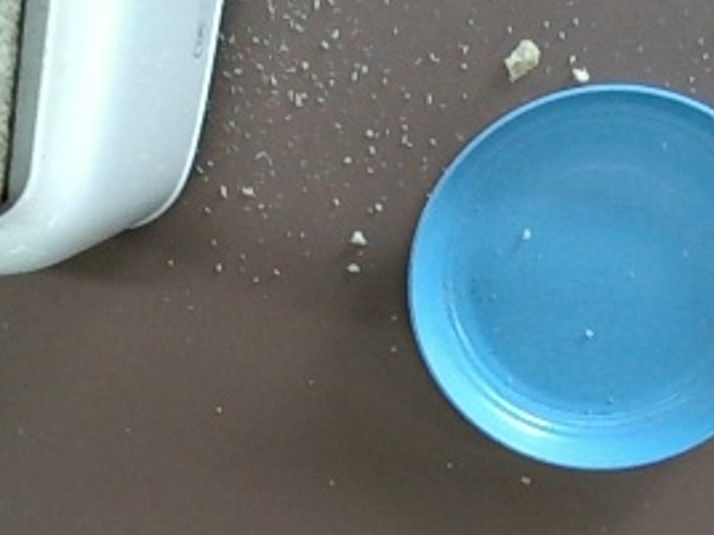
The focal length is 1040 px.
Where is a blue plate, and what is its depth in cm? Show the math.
Pixel: (608, 259)
Opposite edges: (608, 86), (608, 467)
Size in pixels = 467 - 86 = 381 px
Real size ~ 19.5 cm
Depth = focal length * real size / size in pixels = 1040 * 19.5 / 381 = 53.2 cm
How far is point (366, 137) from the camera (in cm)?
52.2
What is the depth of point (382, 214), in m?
0.534
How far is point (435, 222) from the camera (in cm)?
51.4
